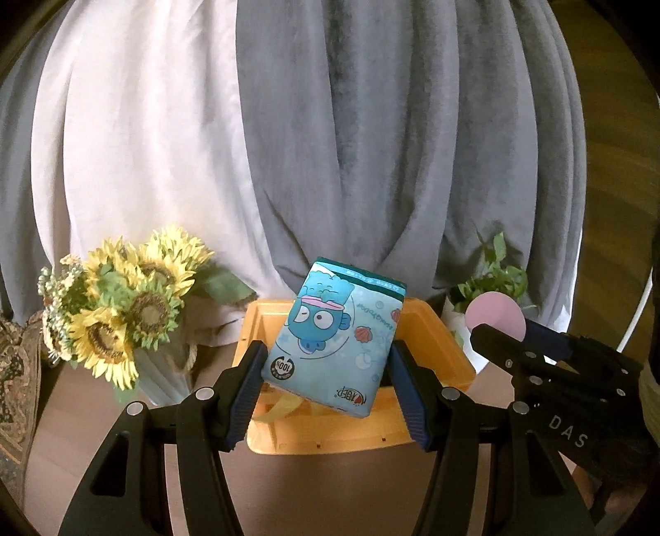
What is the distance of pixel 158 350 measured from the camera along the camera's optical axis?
26.0cm

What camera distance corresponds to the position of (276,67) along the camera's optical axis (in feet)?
0.875

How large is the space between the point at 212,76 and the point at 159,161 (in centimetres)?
15.9

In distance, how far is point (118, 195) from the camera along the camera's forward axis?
28.2 centimetres

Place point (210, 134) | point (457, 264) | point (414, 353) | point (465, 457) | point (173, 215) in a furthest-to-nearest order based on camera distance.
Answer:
1. point (457, 264)
2. point (414, 353)
3. point (173, 215)
4. point (210, 134)
5. point (465, 457)

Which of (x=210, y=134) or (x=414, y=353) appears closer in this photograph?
(x=210, y=134)

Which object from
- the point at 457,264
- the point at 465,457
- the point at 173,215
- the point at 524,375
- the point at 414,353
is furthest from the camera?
the point at 457,264

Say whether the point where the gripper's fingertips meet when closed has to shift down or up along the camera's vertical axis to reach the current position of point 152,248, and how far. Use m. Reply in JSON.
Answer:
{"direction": "up", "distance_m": 0.076}

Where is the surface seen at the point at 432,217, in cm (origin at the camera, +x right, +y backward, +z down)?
(16.9, -37.2, -10.0)

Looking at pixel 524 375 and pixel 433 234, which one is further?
pixel 433 234

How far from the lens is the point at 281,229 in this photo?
453 millimetres

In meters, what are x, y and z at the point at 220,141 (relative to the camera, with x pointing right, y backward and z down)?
(-0.165, -0.326, -0.215)

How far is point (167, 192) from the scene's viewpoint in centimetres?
32.9

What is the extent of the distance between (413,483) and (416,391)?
0.305m

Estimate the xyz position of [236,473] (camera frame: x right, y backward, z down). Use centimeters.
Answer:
(-12.2, -25.2, 26.0)

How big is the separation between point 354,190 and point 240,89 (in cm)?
26.7

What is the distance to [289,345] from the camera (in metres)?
0.107

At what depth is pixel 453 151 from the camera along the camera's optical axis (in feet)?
1.047

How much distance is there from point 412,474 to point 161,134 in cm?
61.2

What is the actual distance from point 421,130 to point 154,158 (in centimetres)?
41.9

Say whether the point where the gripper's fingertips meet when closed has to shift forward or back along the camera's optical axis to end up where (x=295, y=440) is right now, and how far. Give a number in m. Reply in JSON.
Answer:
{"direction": "forward", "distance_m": 0.163}

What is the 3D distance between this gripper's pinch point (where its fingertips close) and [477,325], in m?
0.102

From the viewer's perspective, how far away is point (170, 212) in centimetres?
34.4

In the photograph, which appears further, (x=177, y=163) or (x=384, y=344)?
(x=177, y=163)

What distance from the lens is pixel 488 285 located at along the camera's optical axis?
1.169 feet

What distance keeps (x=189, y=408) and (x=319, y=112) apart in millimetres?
352

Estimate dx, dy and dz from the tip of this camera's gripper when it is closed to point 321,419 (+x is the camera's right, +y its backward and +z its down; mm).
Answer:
(-6, -133, 128)
